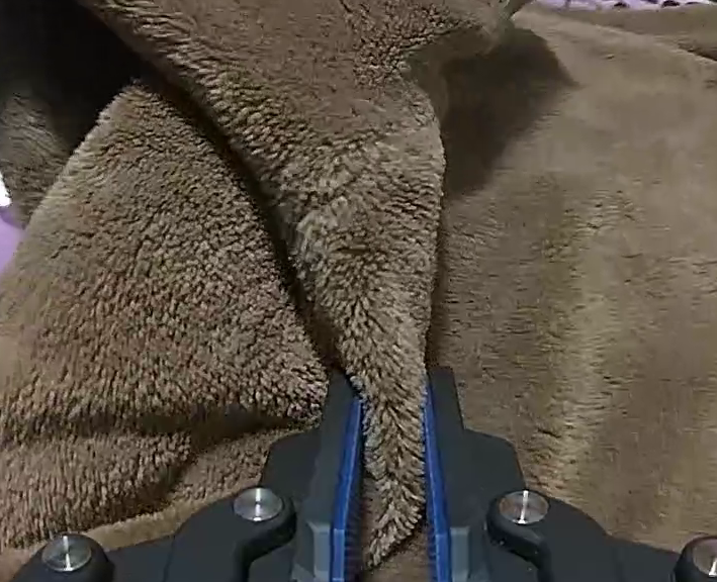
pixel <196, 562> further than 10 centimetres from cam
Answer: No
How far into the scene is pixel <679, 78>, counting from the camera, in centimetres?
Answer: 26.3 centimetres.
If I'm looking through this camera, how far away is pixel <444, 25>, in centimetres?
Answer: Somewhere near 14.2 centimetres.
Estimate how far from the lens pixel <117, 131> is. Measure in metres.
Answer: 0.106 metres, roughly.
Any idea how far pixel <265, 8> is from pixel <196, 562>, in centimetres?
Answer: Estimated: 10.1 centimetres.
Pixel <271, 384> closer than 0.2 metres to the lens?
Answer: Yes
